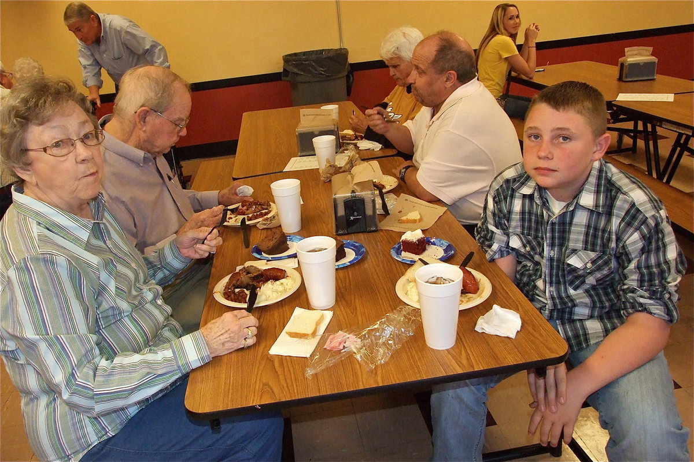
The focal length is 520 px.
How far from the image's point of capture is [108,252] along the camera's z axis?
1505 millimetres

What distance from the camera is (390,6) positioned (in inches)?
246

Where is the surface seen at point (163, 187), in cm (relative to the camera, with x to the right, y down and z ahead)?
(-81, -19, 229)

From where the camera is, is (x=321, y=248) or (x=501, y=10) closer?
(x=321, y=248)

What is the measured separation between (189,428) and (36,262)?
592mm

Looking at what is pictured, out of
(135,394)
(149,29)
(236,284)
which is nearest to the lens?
(135,394)

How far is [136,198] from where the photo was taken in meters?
2.12

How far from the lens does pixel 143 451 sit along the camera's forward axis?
4.47 ft

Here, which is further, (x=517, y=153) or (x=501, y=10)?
(x=501, y=10)

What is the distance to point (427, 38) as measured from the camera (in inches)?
96.9

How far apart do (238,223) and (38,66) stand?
12.1 feet

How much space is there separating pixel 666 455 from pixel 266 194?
70.7 inches

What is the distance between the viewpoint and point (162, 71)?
216 centimetres

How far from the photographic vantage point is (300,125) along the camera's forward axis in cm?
308

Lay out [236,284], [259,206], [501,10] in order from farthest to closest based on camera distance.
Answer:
[501,10], [259,206], [236,284]

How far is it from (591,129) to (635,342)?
62 cm

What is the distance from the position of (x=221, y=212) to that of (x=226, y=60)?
15.6 ft

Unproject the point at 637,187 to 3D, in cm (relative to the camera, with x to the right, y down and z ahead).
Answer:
(84, -13, 149)

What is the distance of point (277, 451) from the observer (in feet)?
5.09

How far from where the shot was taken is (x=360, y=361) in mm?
1200

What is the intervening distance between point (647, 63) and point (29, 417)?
466 cm

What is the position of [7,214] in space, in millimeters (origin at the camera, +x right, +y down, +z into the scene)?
(-881, -43, 1339)
